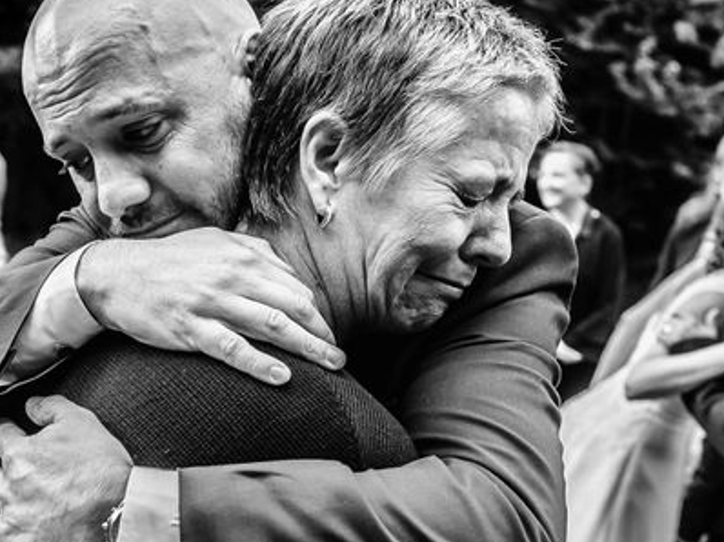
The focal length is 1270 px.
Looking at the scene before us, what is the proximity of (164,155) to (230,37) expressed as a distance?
15cm

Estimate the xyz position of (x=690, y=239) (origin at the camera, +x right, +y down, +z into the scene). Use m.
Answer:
(1.66, -0.16, 6.40)

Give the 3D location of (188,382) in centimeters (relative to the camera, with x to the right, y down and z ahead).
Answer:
(-15, 10, 113)

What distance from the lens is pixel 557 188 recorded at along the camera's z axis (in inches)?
269

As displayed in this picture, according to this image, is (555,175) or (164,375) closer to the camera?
(164,375)

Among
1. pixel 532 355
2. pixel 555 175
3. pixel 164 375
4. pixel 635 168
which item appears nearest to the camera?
pixel 164 375

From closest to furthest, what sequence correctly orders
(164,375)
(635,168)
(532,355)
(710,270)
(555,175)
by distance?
(164,375) → (532,355) → (710,270) → (555,175) → (635,168)

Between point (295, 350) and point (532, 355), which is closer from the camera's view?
point (295, 350)

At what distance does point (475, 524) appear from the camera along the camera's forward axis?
1164 millimetres

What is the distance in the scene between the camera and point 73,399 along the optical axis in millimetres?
1218

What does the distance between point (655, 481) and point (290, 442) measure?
3165 mm

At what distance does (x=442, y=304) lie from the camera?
136cm

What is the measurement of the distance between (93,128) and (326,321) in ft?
1.00

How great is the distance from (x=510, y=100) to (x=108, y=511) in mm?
566

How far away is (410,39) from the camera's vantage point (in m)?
1.26

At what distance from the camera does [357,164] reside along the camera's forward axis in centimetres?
127

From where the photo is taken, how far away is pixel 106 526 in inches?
44.8

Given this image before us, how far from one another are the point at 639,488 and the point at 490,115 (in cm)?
300

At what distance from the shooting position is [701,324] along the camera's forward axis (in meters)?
3.90

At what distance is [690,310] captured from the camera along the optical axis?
396cm

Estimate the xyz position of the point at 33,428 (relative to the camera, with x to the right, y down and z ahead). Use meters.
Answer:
(-0.33, 0.16, 1.27)

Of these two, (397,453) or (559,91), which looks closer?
(397,453)

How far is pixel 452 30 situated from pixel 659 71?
46.1 ft
